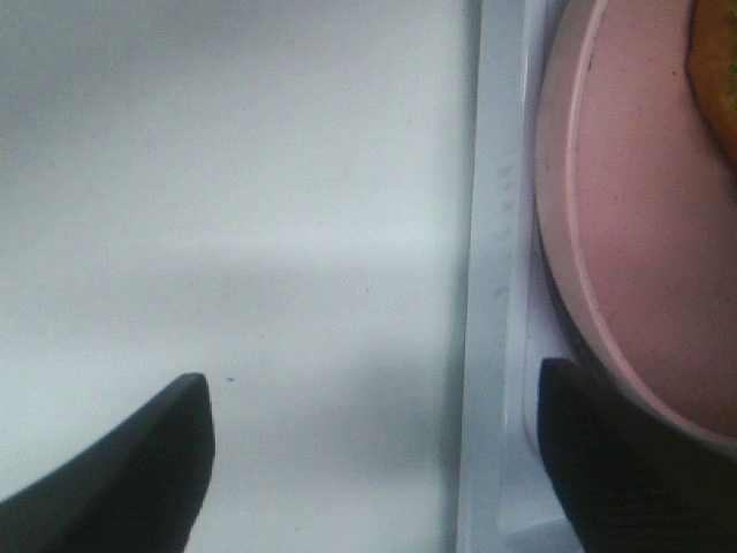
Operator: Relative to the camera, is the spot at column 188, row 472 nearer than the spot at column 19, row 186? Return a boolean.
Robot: True
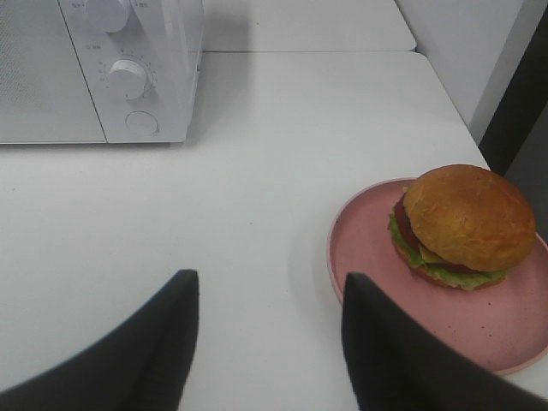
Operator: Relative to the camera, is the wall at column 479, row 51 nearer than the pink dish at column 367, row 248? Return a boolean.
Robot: False
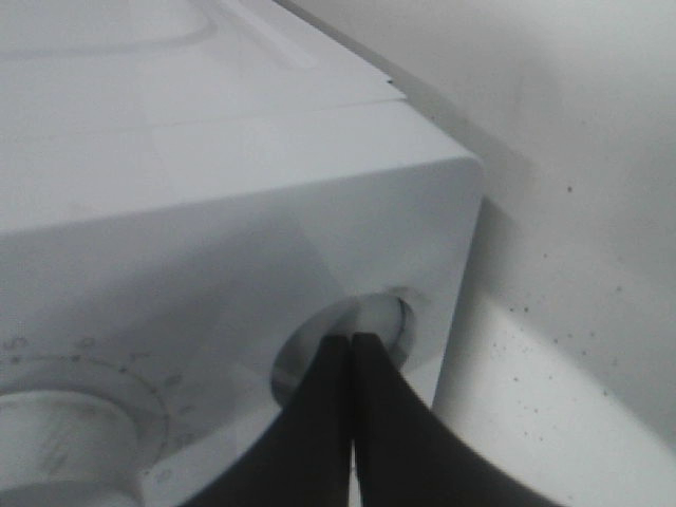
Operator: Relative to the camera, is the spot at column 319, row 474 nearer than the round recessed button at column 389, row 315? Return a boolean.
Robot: True
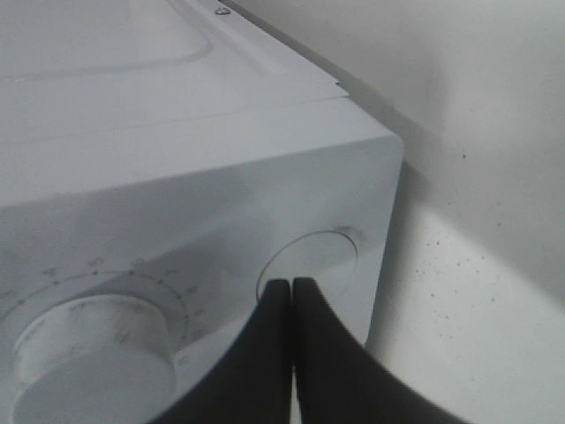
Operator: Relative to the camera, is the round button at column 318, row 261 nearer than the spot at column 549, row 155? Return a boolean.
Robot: False
